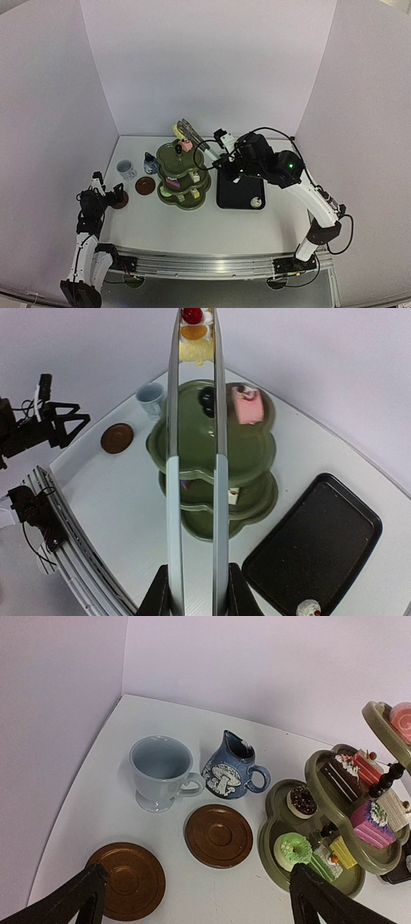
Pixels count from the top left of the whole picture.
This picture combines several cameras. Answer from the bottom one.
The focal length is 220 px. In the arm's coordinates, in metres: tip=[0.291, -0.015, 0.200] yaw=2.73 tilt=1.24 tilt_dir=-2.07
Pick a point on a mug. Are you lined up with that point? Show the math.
Mug: at (160, 770)
Spot straight below the gripper: (158, 916)
Offset right in the picture: about -0.023 m
Offset up in the picture: about 0.207 m
Picture right, in the arm's axes = (cos(yaw), sin(yaw)) = (cos(2.73), sin(2.73)) = (-0.916, 0.400)
Picture up, in the arm's axes = (-sin(yaw), cos(yaw)) = (-0.400, -0.916)
Move = offset right * picture right + offset up * picture up = -0.023 * (-0.916, 0.400) + 0.207 * (-0.400, -0.916) = (-0.062, -0.199) m
Target = tip + move = (0.291, -0.015) + (-0.062, -0.199) = (0.229, -0.214) m
Length of the move = sqrt((-0.062)^2 + (-0.199)^2) = 0.208 m
Lined up (within 0.02 m)? 0.208 >= 0.02, so no
